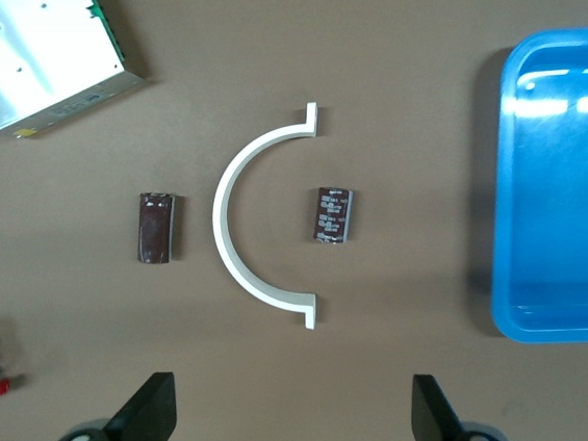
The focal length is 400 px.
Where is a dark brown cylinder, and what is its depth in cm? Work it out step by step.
Position in the image: (155, 227)
Endpoints: (155, 264), (158, 194)
Apparent size = sqrt((158 - 155)^2 + (264 - 194)^2) = 70 px
True size ≈ 6.3 cm
Depth = focal length * true size / apparent size = 400 * 6.3 / 70 = 36.0 cm
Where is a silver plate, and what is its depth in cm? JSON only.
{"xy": [44, 48], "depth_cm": 31.8}
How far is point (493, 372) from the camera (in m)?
0.403
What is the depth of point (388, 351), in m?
0.401
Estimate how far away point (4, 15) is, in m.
0.314
